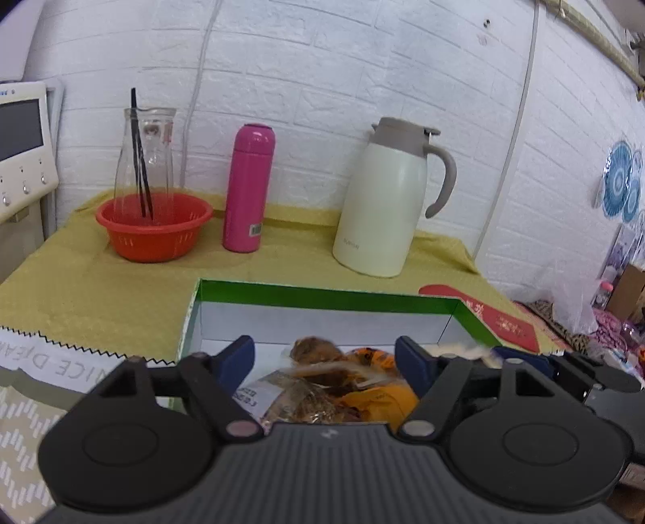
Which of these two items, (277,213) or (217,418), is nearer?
(217,418)

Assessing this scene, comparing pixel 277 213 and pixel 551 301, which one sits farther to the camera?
pixel 551 301

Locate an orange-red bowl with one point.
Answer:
[153, 229]

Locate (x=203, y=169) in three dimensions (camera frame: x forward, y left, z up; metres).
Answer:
(0.485, 0.232, 0.177)

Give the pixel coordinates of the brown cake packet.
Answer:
(318, 382)

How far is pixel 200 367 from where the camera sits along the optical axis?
86mm

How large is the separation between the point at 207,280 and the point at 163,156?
0.24 meters

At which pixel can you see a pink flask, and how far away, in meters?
[248, 189], 0.436 meters

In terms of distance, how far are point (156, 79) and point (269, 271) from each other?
405mm

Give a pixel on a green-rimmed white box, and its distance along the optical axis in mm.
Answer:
(322,292), 280 mm

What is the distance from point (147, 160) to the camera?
340mm

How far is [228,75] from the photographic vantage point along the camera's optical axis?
417mm

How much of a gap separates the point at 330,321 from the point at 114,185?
0.49m

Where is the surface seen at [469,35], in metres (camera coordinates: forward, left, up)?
(0.446, -0.293, 0.497)

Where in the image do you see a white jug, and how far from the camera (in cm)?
(386, 201), 46.5 cm

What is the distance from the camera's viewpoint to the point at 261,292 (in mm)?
265

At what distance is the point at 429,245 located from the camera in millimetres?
631

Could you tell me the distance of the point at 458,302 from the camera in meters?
0.33

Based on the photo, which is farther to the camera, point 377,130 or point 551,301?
point 551,301

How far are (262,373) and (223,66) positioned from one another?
0.48m

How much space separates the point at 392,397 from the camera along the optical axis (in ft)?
0.57

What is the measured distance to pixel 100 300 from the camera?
0.886 feet
